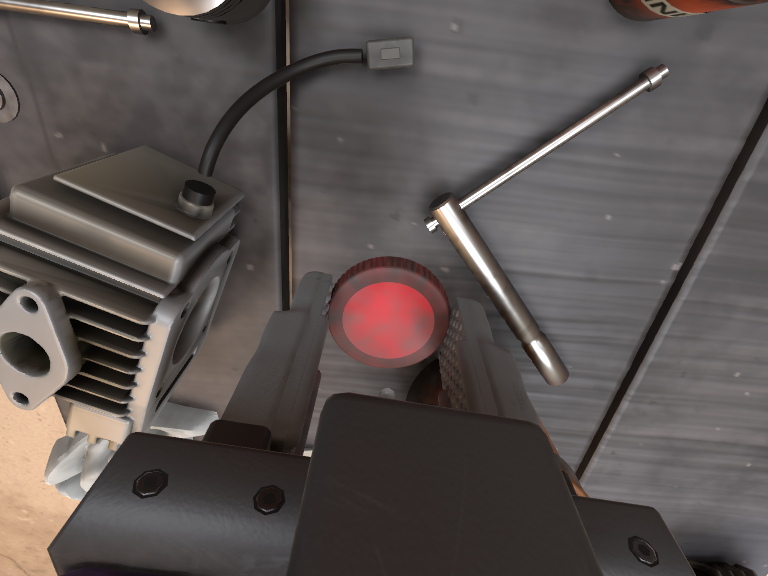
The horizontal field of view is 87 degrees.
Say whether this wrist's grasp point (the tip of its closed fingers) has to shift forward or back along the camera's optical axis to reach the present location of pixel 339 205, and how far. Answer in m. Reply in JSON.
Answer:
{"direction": "forward", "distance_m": 0.053}

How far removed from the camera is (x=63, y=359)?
0.144 metres

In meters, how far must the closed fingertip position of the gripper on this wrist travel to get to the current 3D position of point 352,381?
0.125

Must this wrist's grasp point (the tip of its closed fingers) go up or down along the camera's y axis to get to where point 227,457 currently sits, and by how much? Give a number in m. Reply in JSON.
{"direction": "down", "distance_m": 0.017}

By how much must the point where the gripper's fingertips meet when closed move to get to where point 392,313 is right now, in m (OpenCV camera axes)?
(0.002, -0.001, -0.008)

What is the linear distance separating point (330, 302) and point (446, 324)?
0.044 metres

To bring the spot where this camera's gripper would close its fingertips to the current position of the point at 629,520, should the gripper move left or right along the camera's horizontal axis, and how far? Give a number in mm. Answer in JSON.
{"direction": "right", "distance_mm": 41}

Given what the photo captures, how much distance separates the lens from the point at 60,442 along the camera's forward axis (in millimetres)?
289

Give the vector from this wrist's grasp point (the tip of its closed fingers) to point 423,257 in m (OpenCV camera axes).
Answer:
(0.020, -0.028, 0.066)

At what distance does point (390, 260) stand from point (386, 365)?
0.045 m

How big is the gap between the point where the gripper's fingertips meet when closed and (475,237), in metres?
0.074

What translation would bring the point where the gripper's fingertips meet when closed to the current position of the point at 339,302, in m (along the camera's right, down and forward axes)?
(-0.018, -0.005, -0.009)

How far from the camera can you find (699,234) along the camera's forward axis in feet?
0.729

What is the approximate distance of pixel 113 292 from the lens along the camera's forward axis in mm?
150

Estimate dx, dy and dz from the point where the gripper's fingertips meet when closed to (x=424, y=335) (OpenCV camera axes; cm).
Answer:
(1.4, 0.7, -0.4)

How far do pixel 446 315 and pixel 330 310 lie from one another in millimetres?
43

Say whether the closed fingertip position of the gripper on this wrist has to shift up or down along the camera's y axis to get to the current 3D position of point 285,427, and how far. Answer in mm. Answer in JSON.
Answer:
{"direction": "down", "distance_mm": 19}

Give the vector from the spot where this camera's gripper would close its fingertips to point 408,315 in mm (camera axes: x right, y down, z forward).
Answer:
(7, -1, -8)

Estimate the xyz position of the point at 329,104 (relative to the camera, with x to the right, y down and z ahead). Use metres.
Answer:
(-0.025, -0.085, 0.188)

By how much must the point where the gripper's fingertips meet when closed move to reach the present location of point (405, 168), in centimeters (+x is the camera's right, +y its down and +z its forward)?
(0.9, -7.0, 4.3)
